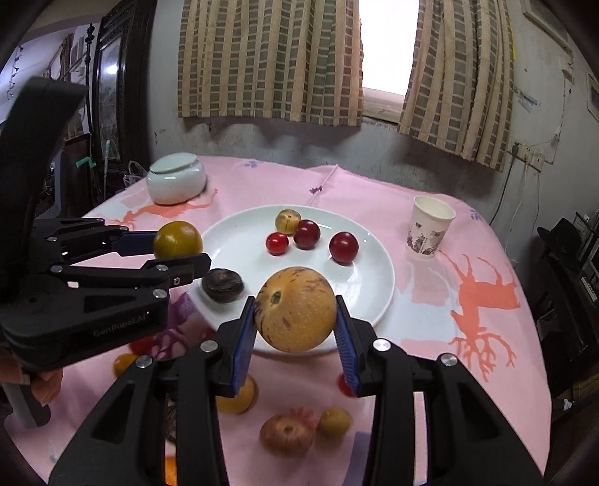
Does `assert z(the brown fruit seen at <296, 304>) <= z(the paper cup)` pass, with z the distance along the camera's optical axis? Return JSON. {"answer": "yes"}
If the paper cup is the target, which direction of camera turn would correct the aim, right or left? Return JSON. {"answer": "right"}
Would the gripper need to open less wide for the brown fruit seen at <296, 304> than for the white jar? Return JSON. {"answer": "yes"}
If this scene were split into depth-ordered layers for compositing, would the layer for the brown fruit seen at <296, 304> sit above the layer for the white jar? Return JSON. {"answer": "yes"}
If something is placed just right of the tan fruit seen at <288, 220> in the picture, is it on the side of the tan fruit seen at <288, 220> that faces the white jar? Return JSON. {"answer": "no"}
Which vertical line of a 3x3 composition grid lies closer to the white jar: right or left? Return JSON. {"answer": "left"}
